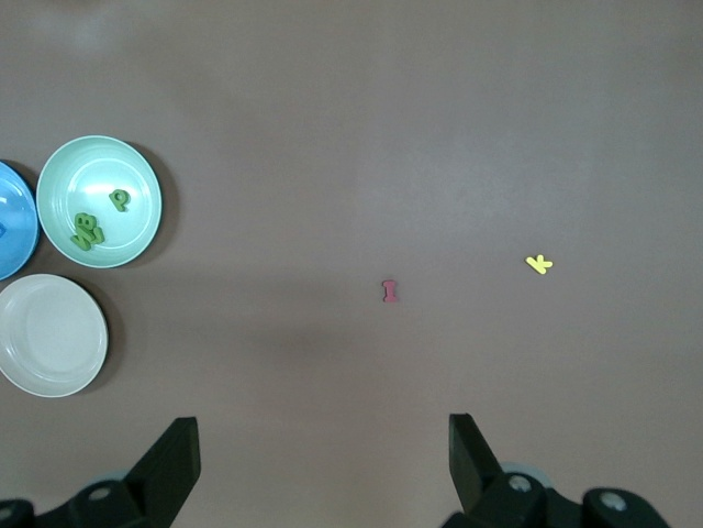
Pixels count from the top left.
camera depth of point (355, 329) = 650 mm
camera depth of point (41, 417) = 708 mm
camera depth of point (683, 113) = 584 mm
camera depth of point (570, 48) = 588 mm
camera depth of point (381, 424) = 661 mm
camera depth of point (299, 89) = 624 mm
